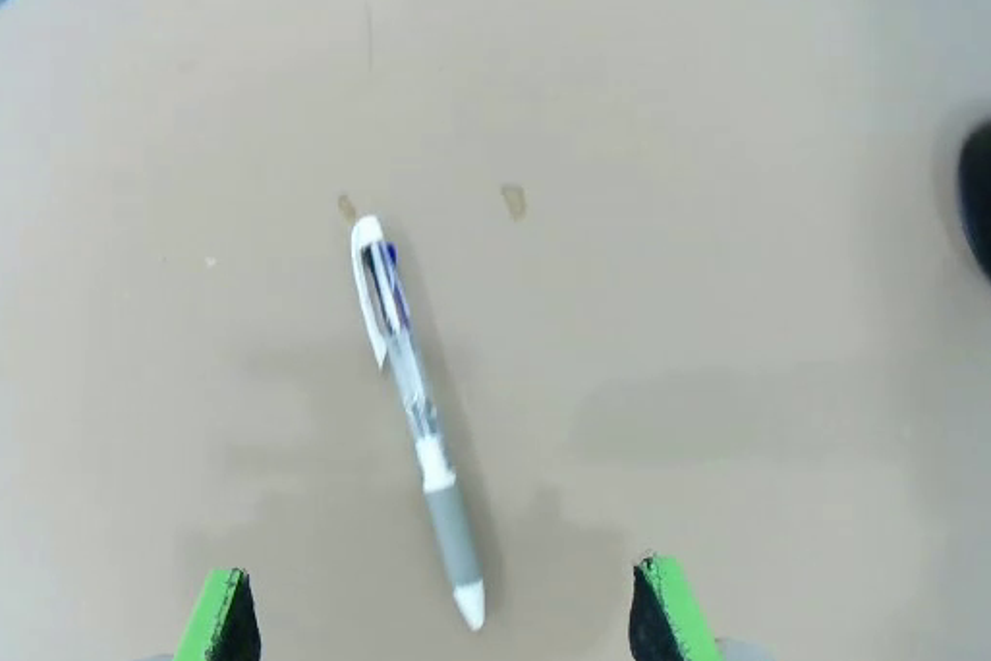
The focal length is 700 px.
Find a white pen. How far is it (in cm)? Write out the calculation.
Pixel: (410, 381)
Edges: (362, 219), (473, 629)
Size in the image = √((473 - 362)² + (629 - 219)²) = 425 px
Actual size ≈ 14.4 cm
Distance from the camera = focal length × actual size / size in the image = 700 × 14.4 / 425 = 23.7 cm
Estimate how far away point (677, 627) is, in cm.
11.3
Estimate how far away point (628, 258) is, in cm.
22.8
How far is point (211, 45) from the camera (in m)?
0.24
